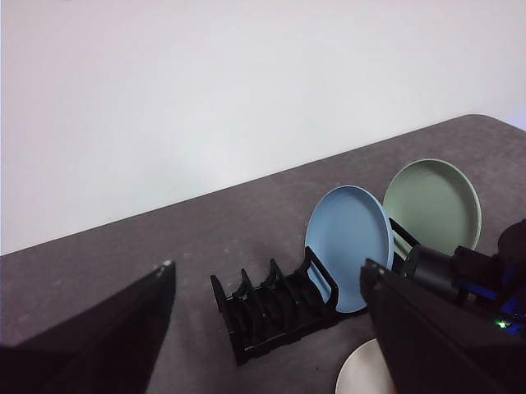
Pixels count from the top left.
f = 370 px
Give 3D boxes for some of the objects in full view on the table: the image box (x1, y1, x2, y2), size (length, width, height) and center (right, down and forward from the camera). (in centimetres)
- black dish rack: [210, 246, 362, 365]; [19.3, 12.5, 7.0]; [2.8, 16.5, 60.3] cm

